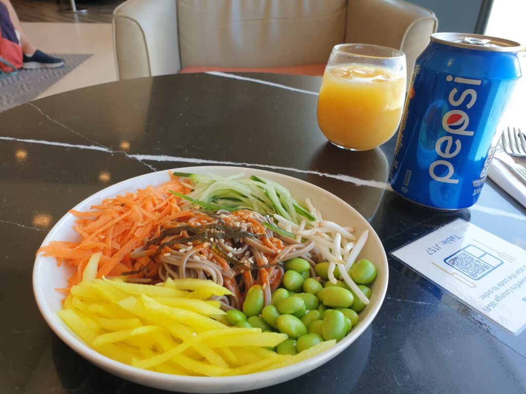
How wide does the glass of orange juice at (362,95) measure?
8.4 cm
Grasp planning: width of the blue aluminum can at (452,119)?
6.4 cm
How much does the julienned cucumber at (244,195) measure along its longest side?
9.9 cm
Please tell me how long the blue aluminum can at (452,119) is.
11.7 cm
